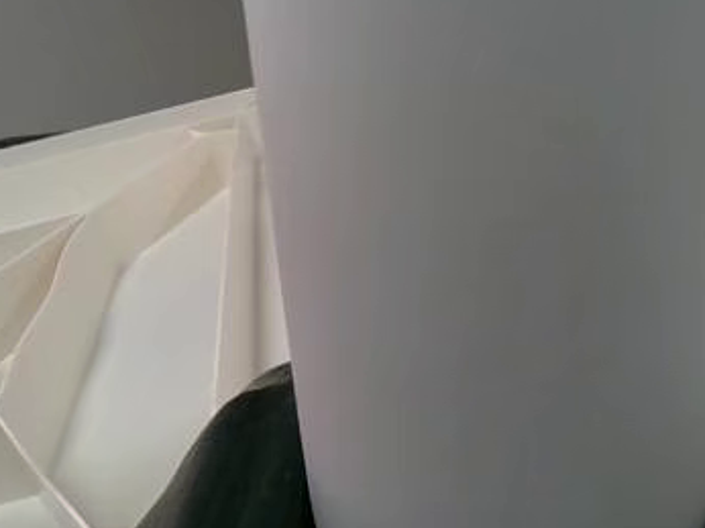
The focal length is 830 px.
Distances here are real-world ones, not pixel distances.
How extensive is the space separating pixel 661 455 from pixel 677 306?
11mm

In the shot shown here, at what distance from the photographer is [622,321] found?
0.05 m

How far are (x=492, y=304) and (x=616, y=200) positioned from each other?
1.0cm

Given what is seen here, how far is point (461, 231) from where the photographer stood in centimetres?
5.2

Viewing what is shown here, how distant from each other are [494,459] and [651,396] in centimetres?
1.1

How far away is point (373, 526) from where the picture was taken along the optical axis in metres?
0.06

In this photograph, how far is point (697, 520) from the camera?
60 mm

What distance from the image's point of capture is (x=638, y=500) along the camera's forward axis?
56 mm

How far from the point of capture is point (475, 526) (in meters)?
0.06

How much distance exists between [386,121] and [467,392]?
1.8cm

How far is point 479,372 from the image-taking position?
2.07 inches

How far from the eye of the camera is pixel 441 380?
0.175 ft

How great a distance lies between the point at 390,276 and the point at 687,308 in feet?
0.07

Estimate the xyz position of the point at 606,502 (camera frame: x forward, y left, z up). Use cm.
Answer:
(5.5, -1.8, -1.6)

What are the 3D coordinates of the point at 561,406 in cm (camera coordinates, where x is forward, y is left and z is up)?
(5.3, -1.4, -0.9)

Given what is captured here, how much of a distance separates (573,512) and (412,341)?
16 millimetres

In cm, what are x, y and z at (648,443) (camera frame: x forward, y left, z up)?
(5.4, -2.0, -1.2)

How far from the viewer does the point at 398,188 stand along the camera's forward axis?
0.05 m
